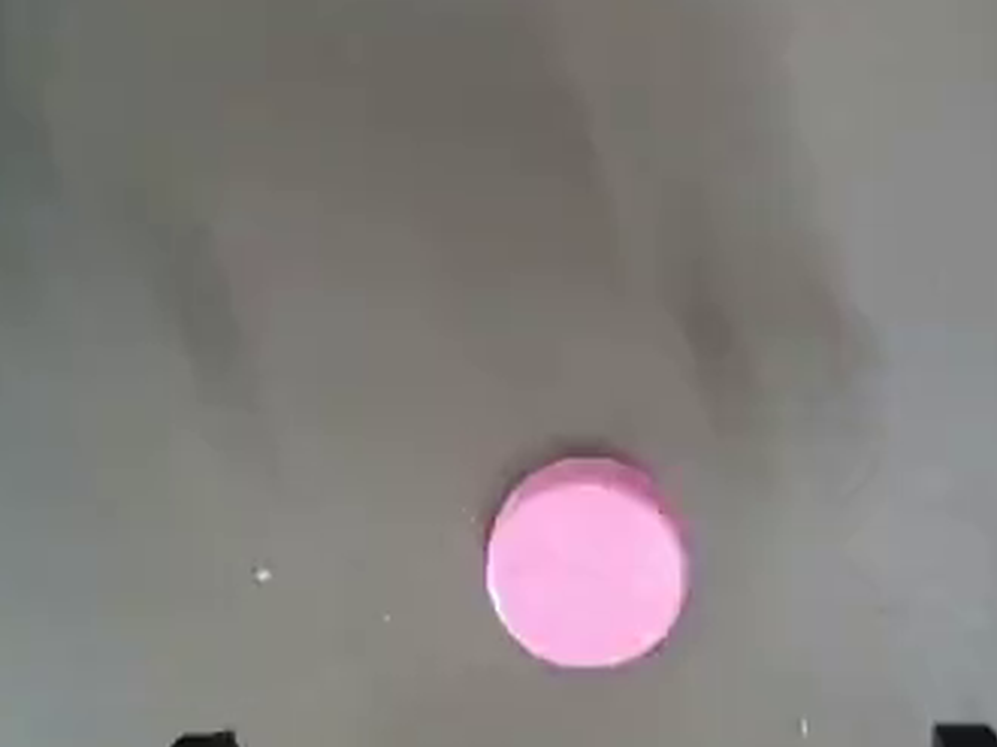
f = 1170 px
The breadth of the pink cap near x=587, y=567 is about 3.9 centimetres.
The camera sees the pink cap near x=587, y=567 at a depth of 22.4 centimetres.
